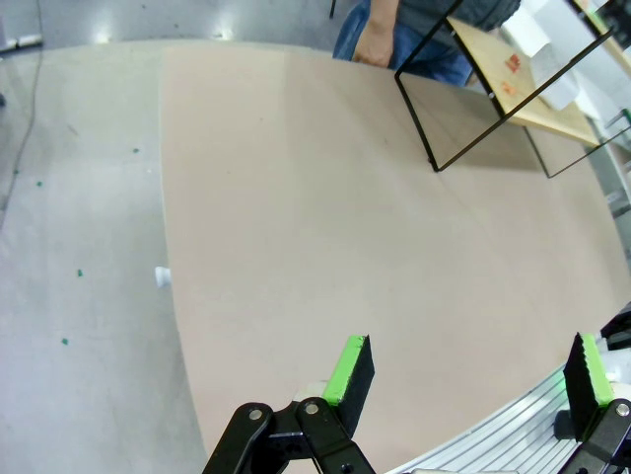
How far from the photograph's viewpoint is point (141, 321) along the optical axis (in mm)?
968

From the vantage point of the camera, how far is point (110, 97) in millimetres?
1134

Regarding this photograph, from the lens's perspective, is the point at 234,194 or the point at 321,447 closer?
the point at 321,447

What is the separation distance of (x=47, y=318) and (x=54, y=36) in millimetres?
1266

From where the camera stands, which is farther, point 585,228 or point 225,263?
point 585,228

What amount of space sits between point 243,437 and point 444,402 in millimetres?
441

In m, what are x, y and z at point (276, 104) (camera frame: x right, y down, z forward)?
(-0.070, -0.230, 0.506)

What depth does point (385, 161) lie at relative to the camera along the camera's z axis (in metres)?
0.56

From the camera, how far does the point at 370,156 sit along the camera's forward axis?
550 millimetres

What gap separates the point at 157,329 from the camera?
984mm

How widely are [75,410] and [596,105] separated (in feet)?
7.58

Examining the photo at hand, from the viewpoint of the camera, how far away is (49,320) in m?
0.81

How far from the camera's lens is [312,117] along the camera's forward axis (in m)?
0.53

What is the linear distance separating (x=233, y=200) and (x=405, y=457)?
1.300ft

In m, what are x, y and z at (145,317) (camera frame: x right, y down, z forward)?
(-0.538, 0.187, 0.979)

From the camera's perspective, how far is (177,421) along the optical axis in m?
0.92

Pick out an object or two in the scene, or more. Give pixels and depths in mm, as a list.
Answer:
- shelf [537,110]: 504 mm

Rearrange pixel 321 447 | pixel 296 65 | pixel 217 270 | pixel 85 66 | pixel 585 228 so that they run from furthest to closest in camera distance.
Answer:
pixel 85 66 → pixel 585 228 → pixel 296 65 → pixel 217 270 → pixel 321 447
